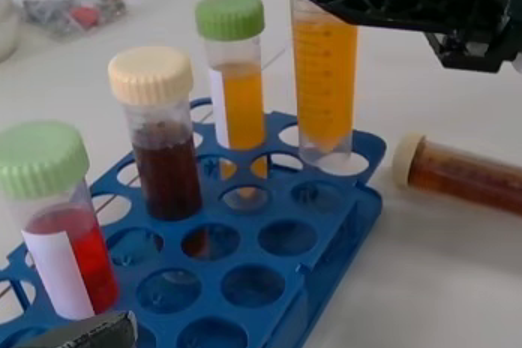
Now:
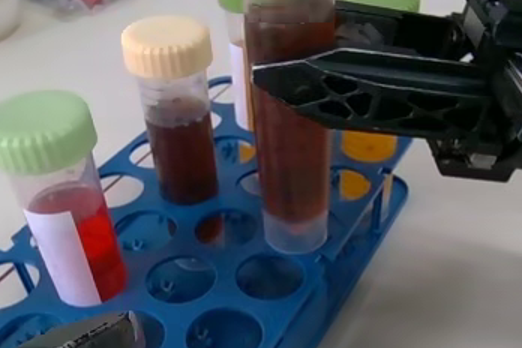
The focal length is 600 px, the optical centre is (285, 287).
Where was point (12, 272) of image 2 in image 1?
[9, 290]
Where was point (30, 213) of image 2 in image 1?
[27, 234]
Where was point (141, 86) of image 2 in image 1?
[128, 112]
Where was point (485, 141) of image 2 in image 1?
moved
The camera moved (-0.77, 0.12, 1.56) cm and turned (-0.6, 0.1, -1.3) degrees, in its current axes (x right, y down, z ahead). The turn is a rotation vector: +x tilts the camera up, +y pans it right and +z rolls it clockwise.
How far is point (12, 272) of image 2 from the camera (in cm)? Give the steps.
In image 1: (9, 290)
Lens distortion: small
Without the rotation = (9, 290) rotated by (0.6, -0.1, 1.3) degrees = (8, 277)
Shift in y = 277 − 272 = 5 px, too small to triangulate
Depth ≈ 30.1 cm
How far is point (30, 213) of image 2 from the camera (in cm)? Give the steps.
In image 1: (27, 234)
Lens distortion: small
Without the rotation = (27, 234) rotated by (0.6, -0.1, 1.3) degrees = (27, 222)
Shift in y = 222 − 213 = 9 px, too small to triangulate
Depth ≈ 20.1 cm
